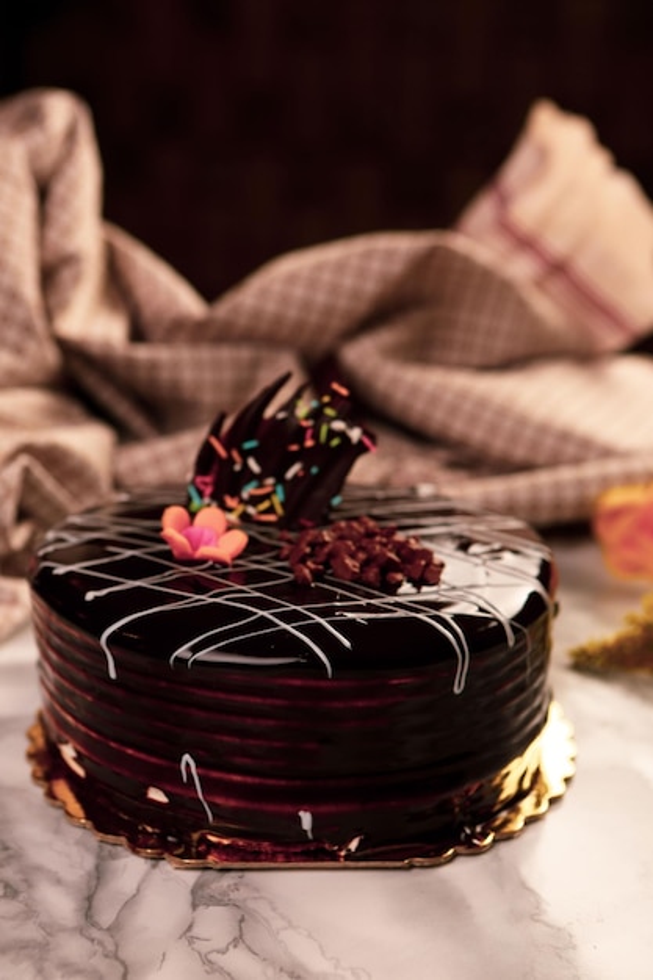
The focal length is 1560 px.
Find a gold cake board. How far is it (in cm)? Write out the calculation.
Location: (426, 857)
Endpoints: (55, 805), (562, 791)
Span in the image = sqrt((562 - 55)^2 + (805 - 791)^2) = 507 px
True span ≈ 18.2 cm
Distance = focal length * true span / span in the image = 1560 * 18.2 / 507 = 56.0 cm
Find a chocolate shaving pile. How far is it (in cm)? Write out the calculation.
Location: (360, 556)
Endpoints: (282, 547), (442, 564)
Span in the image = sqrt((442 - 282)^2 + (564 - 547)^2) = 161 px
True span ≈ 5.7 cm
Distance = focal length * true span / span in the image = 1560 * 5.7 / 161 = 55.2 cm
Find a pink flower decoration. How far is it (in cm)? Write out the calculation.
Location: (201, 534)
Endpoints: (162, 523), (243, 547)
Span in the image = sqrt((243 - 162)^2 + (547 - 523)^2) = 84 px
True span ≈ 3.1 cm
Distance = focal length * true span / span in the image = 1560 * 3.1 / 84 = 57.6 cm
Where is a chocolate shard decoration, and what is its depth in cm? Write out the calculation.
Location: (281, 457)
Endpoints: (188, 500), (359, 421)
Span in the image = sqrt((359 - 188)^2 + (500 - 421)^2) = 188 px
True span ≈ 7.3 cm
Distance = focal length * true span / span in the image = 1560 * 7.3 / 188 = 60.6 cm
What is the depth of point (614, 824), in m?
0.552
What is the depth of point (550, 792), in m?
0.558
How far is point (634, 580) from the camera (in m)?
0.774
